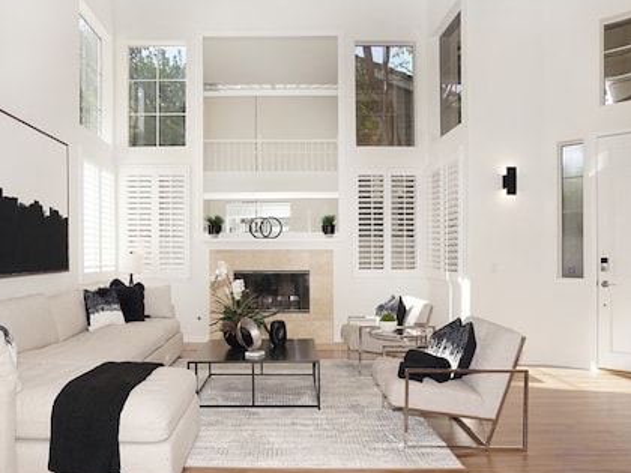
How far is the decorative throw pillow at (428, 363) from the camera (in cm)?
417.6
